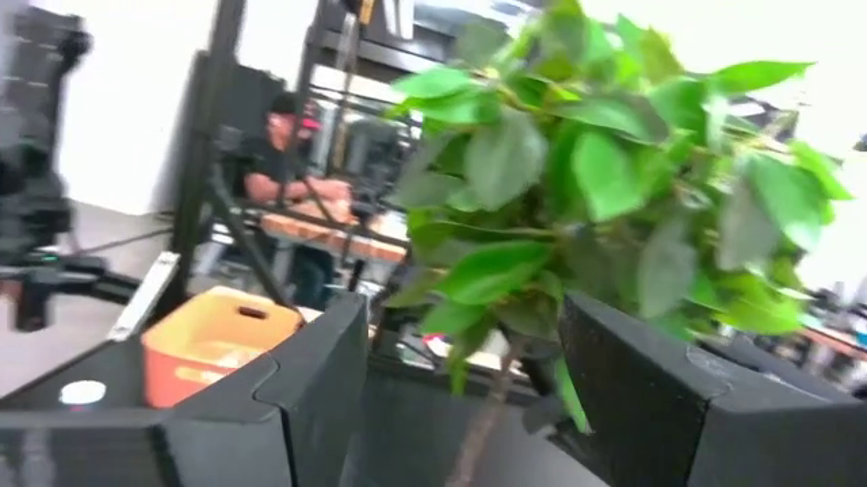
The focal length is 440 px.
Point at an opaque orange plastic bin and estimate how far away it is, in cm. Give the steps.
Pixel: (230, 325)
Edges: (145, 373), (270, 301)
Size in pixels = √((270 - 145)² + (373 - 301)²) = 144 px
Actual size ≈ 20.7 cm
Depth = focal length × actual size / size in pixels = 440 × 20.7 / 144 = 63.2 cm
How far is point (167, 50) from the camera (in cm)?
309.1
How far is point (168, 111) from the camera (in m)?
3.191
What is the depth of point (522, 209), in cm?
21.9
